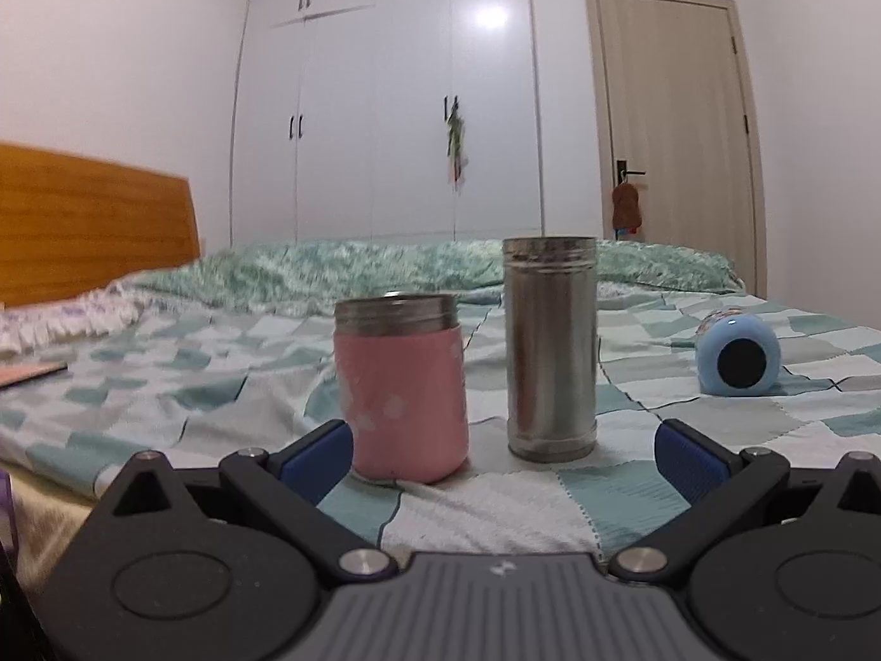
In this photo, with respect to the pink cup @ (x=403, y=385), does the steel cup @ (x=550, y=350) appear left or right? Format: JSON

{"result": "right"}

Is the pink cup @ (x=403, y=385) too wide to fit between the fingers when they open to 10 cm? Format: JSON

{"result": false}

